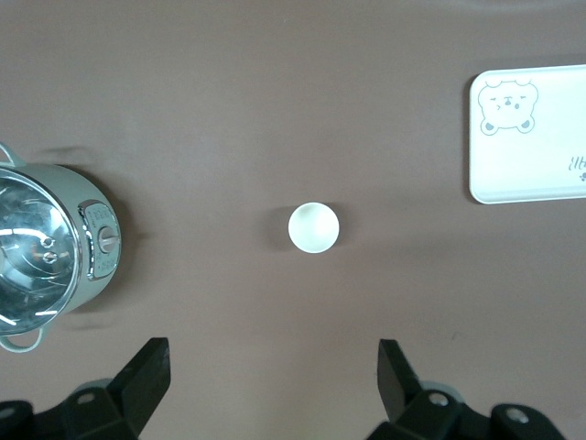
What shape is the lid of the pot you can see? The pot's lid is round, though part of it is cut off by the edge of the view.
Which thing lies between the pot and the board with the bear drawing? A small white object lies on the table between them.
When you look at this photo, can you tell me which of the two, the pot located at x=90, y=243 or point x=229, y=393, is positioned farther away from the camera that took it? Point x=229, y=393.
Estimate the extra distance from the camera to point x=343, y=324 compared with point x=26, y=314. Approx. 12.2 cm.
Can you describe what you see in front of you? I see a greyish-brown tabletop with a pale electric pot with a clear lid at the left, a small white item near the middle and a white board or tray with a bear drawing at the upper right. Two black gripper parts show along the bottom edge.
how far away is point x=265, y=144 from the camera in this shot Approx. 60.5 cm.
